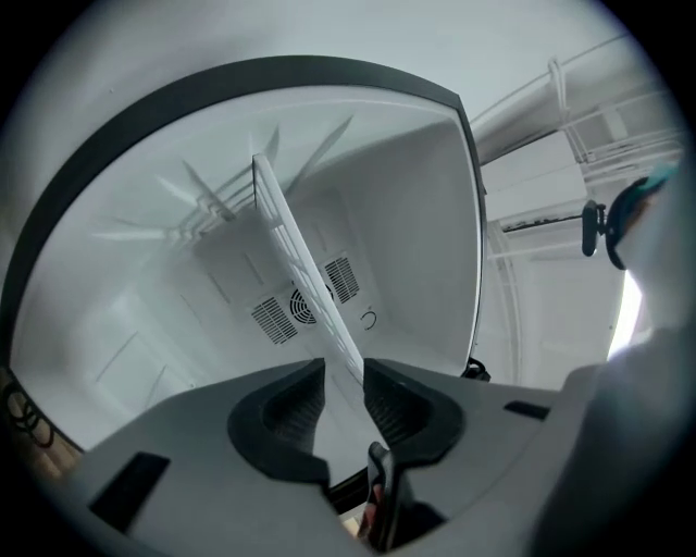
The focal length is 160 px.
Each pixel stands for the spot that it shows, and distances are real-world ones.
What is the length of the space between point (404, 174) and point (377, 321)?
31.4cm

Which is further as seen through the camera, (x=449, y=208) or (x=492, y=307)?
(x=492, y=307)

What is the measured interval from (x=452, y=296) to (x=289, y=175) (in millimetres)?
242

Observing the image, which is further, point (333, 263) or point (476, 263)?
point (333, 263)

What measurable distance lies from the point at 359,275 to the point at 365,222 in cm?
11.0

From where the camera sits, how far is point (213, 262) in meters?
0.200

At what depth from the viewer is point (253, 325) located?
0.250 meters

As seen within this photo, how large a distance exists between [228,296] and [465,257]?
1.074ft

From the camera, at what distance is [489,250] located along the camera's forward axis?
1.856 metres

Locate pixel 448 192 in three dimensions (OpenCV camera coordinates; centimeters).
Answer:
(10.1, -8.6, 13.7)

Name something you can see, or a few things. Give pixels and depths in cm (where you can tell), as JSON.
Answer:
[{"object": "fan vent", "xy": [293, 309], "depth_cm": 27.7}, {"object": "shelf", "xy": [288, 235]}]

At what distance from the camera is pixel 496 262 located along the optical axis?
1.830 m

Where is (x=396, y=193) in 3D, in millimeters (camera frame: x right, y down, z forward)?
(62, -107, 187)

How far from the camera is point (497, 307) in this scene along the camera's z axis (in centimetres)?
221.0

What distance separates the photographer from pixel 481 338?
2.778m

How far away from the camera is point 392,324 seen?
0.376 metres

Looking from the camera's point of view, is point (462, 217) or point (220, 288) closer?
point (462, 217)

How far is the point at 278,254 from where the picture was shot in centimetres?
24.5
